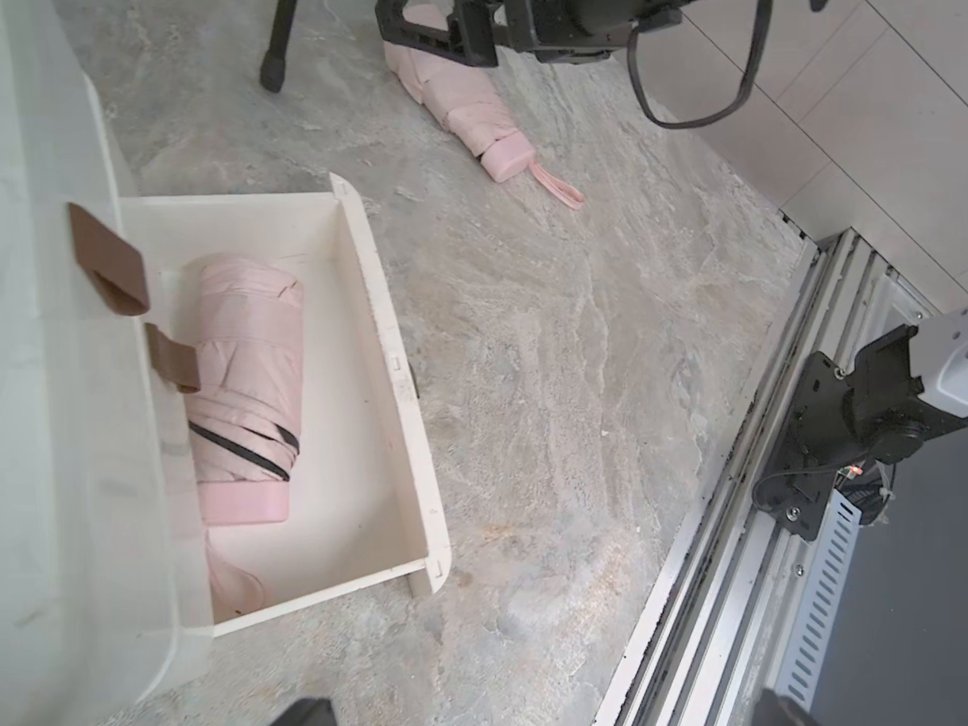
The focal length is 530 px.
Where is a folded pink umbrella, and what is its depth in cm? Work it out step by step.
Position in the image: (248, 375)
Edges: (235, 525), (248, 259)
Apparent size = sqrt((248 - 235)^2 + (525 - 259)^2) = 266 px
Real size: about 16.1 cm
Distance = focal length * real size / apparent size = 530 * 16.1 / 266 = 32.1 cm
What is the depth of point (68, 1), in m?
0.40
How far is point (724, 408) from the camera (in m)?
0.54
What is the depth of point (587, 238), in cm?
53.1
